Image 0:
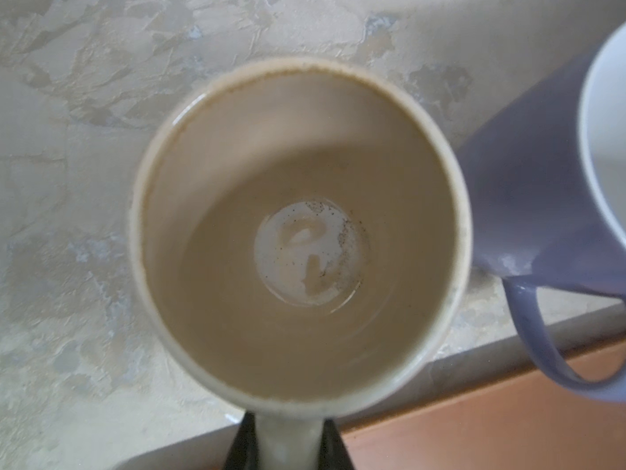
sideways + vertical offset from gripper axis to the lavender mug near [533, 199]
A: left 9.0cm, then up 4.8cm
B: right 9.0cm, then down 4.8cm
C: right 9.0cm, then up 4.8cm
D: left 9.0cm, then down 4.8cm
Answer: C
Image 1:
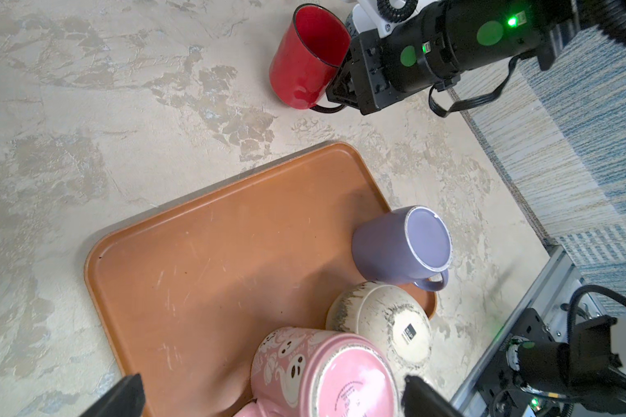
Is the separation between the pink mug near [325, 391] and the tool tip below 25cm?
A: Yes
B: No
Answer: A
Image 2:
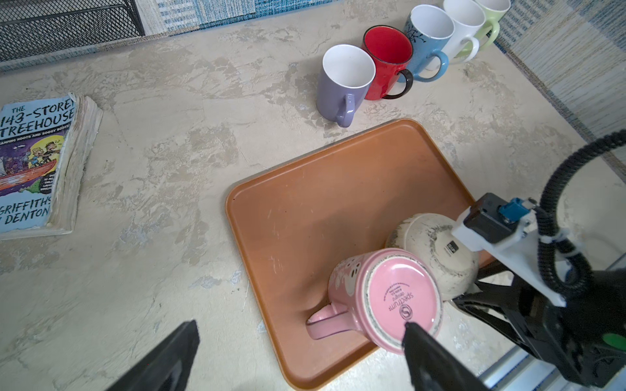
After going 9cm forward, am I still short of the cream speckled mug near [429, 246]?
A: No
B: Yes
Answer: B
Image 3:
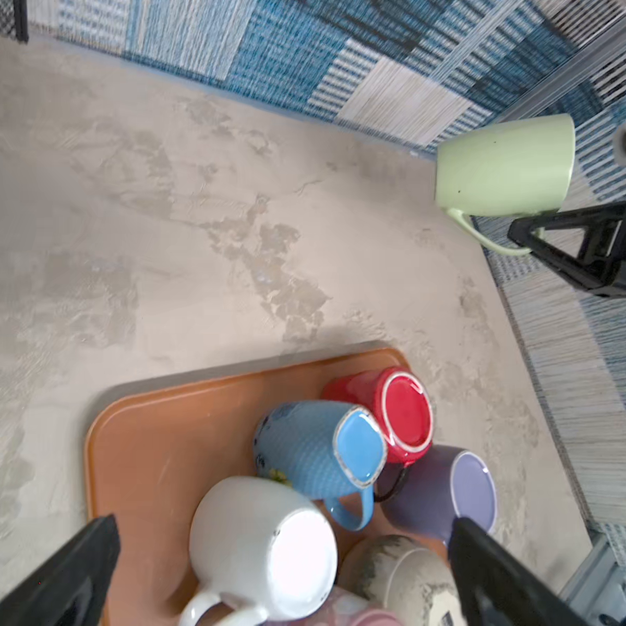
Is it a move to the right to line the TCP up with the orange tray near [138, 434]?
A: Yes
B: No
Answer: B
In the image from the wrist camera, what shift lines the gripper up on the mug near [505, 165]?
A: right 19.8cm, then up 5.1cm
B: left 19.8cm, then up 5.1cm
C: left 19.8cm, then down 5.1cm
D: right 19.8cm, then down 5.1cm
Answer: A
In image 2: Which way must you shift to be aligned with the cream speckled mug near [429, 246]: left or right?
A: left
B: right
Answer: B
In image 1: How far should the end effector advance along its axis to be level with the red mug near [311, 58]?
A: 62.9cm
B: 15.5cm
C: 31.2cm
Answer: C
